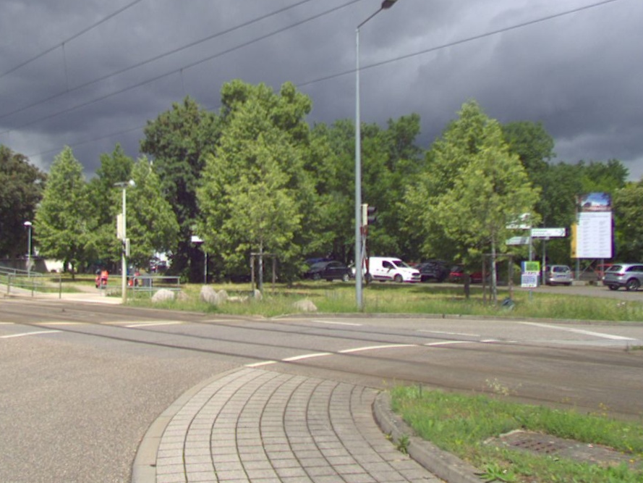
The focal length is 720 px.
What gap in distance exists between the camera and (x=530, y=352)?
40.9ft

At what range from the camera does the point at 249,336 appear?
577 inches

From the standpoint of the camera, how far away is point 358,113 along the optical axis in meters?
21.5

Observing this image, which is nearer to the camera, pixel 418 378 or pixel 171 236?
pixel 418 378

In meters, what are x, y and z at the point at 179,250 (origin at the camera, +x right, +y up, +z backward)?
(-9.54, -0.57, -47.83)

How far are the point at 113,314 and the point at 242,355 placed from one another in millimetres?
10652

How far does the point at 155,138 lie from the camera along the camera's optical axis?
4560 centimetres

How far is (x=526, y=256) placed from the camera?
3160cm

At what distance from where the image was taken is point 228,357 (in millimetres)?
11074

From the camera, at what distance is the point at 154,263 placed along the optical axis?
1578 inches

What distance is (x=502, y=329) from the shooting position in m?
18.9

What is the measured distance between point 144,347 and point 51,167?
38.2 m

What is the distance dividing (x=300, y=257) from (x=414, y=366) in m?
25.4

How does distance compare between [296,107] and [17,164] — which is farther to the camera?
[17,164]

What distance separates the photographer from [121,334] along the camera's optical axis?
1434cm

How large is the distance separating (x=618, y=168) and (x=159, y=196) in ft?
170

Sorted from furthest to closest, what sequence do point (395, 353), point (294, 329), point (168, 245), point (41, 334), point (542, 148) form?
point (542, 148) → point (168, 245) → point (294, 329) → point (41, 334) → point (395, 353)

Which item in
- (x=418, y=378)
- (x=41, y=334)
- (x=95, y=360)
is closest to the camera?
(x=418, y=378)

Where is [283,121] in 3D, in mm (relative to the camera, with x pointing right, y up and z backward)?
(-2536, 7520, -46894)

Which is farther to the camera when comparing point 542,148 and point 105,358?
point 542,148

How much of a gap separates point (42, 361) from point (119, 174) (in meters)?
46.6

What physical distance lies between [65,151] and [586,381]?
1713 inches

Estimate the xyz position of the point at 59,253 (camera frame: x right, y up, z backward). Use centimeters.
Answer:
(-1703, -70, -4505)
